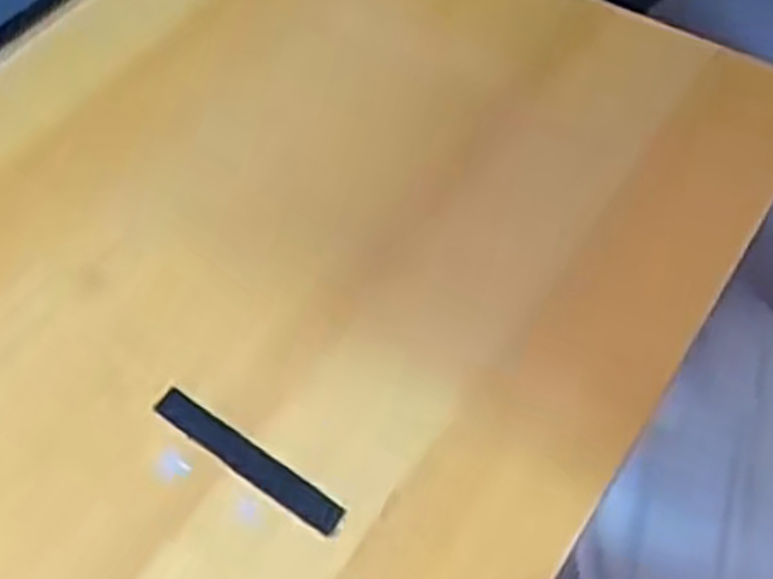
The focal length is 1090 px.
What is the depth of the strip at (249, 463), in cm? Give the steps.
Endpoints: (160, 397), (339, 525)
Actual size ≈ 6.9 cm
Size in the image = sqrt((339 - 160)^2 + (525 - 397)^2) = 220 px
Distance from the camera = focal length * actual size / size in the image = 1090 * 6.9 / 220 = 34.2 cm
